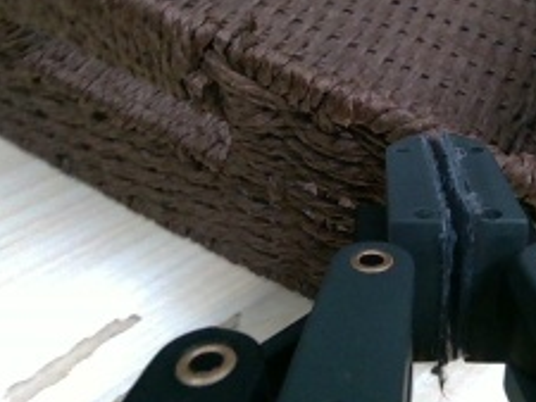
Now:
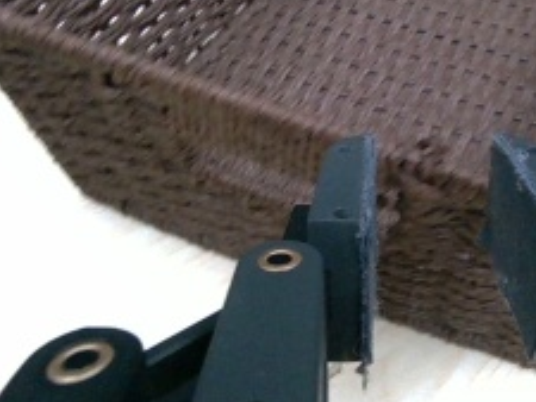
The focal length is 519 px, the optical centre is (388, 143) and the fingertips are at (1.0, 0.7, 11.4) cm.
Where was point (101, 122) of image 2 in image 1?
out of view
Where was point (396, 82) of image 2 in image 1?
[322, 32]
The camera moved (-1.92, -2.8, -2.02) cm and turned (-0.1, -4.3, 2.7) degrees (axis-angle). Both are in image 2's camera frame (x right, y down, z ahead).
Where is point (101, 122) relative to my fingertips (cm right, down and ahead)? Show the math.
Match in image 1: out of view, so can't triangulate
Estimated depth: about 19.0 cm
Right of the camera = (x - centre x) * depth / focal length = (101 - 388) * 19.0 / 519 = -10.5 cm
Down from the camera = (y - centre y) * depth / focal length = (122 - 143) * 19.0 / 519 = -0.8 cm
From the fingertips = (right, down, depth) - fingertips = (-10.5, -0.8, 19.0) - (1.0, 0.7, 11.4) = (-11.5, -1.5, 7.6) cm
Between the fingers? no
